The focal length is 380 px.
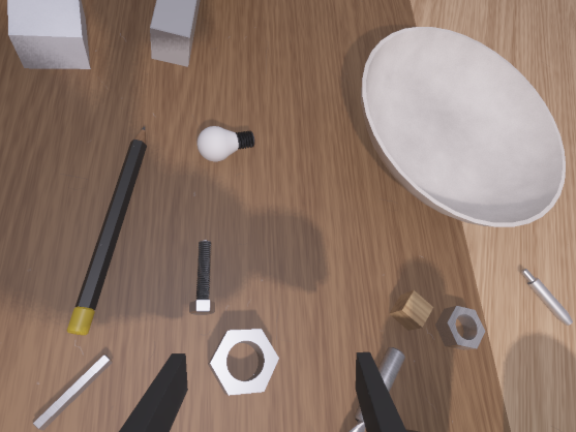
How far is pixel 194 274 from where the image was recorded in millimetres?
231

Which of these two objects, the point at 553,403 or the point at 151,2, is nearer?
the point at 553,403

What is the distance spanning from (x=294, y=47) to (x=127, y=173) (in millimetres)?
181

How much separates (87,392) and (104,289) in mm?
52

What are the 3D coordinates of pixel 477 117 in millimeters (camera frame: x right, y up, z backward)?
(171, 89, -344)

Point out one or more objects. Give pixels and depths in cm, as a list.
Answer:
- bolt (203,282): 22.0 cm
- pencil (108,238): 21.6 cm
- block (411,310): 24.2 cm
- nut (263,365): 20.8 cm
- bulb (222,143): 24.6 cm

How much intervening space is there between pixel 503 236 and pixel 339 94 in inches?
7.01

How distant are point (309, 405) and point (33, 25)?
280 millimetres

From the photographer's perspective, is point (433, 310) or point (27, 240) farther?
point (433, 310)

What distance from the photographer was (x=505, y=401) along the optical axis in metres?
0.255

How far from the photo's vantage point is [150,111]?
26.5cm

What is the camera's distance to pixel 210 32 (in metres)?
0.306

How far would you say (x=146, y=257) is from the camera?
0.745ft

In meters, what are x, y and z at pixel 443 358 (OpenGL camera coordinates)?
(0.104, -0.096, -0.254)

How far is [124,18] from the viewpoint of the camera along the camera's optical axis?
0.945ft

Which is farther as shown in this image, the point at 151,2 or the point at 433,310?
the point at 151,2

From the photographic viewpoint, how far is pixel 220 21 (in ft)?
1.028

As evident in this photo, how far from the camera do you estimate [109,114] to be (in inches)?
10.05
